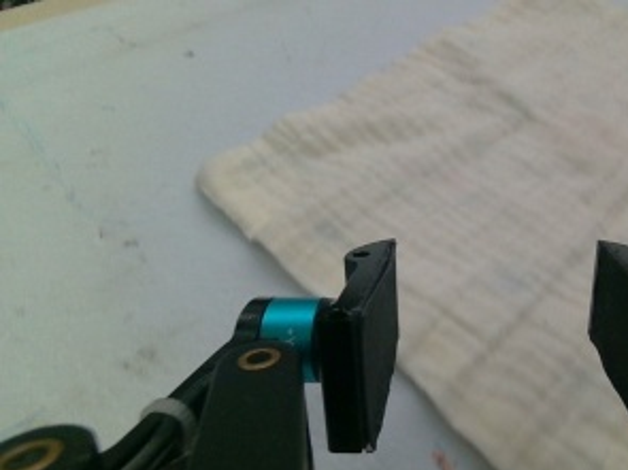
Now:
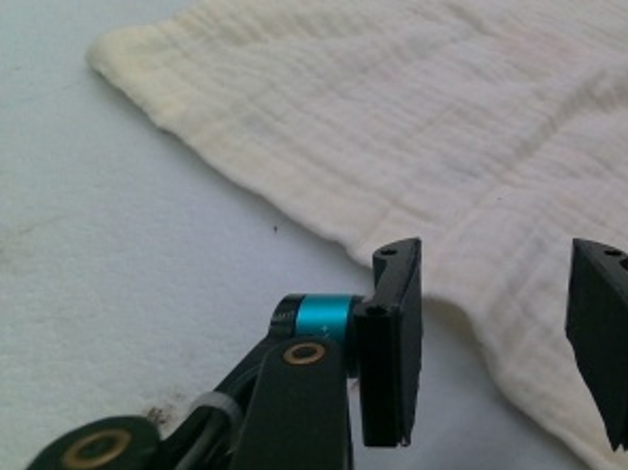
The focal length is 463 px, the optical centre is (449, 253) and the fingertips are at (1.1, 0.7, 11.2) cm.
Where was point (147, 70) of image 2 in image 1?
[241, 188]
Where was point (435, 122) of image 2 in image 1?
[490, 227]
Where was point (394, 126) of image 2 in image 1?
[452, 232]
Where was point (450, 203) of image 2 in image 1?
[497, 316]
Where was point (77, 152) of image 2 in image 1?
[188, 269]
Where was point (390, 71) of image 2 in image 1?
[450, 173]
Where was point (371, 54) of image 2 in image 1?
[433, 158]
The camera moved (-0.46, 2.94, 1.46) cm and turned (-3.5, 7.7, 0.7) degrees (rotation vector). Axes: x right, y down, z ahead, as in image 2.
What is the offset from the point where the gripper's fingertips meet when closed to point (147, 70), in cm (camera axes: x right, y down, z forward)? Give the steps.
In image 1: (241, 188)
Lens distortion: small
Without the rotation = (241, 188) rotated by (3.5, -7.7, -0.7) degrees = (157, 156)
Shift in y = 156 - 70 = 86 px
Pixels from centre = 156 - 253 = -97 px
Depth = (focal length * move down - pixels from centre * move ahead) / shift = (463 * 2.94 - (-97) * 1.46) / 86 = (1361.22 - (-141.62)) / 86 = 1502.84 / 86 = 17.5 cm
Right of the camera ≈ -11.6 cm
Down from the camera ≈ -7.0 cm
From the fingertips = (right, down, depth) - fingertips = (-11.6, -7.0, 17.5) - (1.1, 0.7, 11.2) = (-12.7, -7.7, 6.3) cm
Between the fingers? no
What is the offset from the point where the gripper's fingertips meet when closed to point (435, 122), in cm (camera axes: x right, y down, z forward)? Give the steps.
In image 1: (490, 227)
Lens distortion: small
Without the rotation = (490, 227) rotated by (3.5, -7.7, -0.7) degrees = (427, 198)
Shift in y = 198 - 122 = 76 px
Pixels from centre = 198 - 253 = -55 px
Depth = (focal length * move down - pixels from centre * move ahead) / shift = (463 * 2.94 - (-55) * 1.46) / 76 = (1361.22 - (-80.3)) / 76 = 1441.52 / 76 = 19.0 cm
Right of the camera = (x - centre x) * depth / focal length = (435 - 449) * 19.0 / 463 = -0.6 cm
Down from the camera = (y - centre y) * depth / focal length = (122 - 253) * 19.0 / 463 = -5.4 cm
From the fingertips = (right, down, depth) - fingertips = (-0.6, -5.4, 19.0) - (1.1, 0.7, 11.2) = (-1.7, -6.1, 7.8) cm
Between the fingers? no
